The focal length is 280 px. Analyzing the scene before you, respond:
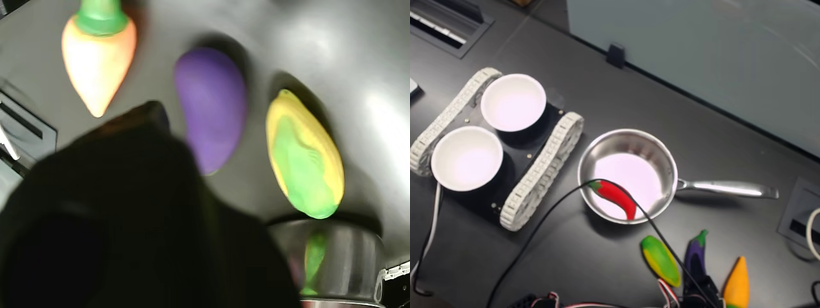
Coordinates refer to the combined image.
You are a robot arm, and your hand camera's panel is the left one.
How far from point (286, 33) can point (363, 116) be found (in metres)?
0.085

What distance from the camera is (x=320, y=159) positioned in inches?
6.57

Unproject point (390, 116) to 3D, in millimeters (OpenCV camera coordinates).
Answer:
(143, -29, 160)

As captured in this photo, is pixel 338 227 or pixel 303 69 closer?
pixel 303 69

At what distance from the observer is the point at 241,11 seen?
0.149m

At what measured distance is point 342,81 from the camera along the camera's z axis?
0.159 m

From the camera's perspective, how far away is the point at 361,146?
0.627 ft

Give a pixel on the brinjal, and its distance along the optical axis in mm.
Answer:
(213, 106), 175 mm

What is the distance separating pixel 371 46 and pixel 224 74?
0.329ft

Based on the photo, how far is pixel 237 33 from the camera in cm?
16.2

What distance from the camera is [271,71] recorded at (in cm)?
17.5

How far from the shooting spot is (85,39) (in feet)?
0.508

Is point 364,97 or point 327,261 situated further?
point 327,261

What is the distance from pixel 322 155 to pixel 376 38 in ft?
0.289

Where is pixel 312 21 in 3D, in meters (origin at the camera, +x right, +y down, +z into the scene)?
(0.069, -0.081, 0.137)

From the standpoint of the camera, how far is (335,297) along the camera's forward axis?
0.622 feet

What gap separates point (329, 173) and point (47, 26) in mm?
271
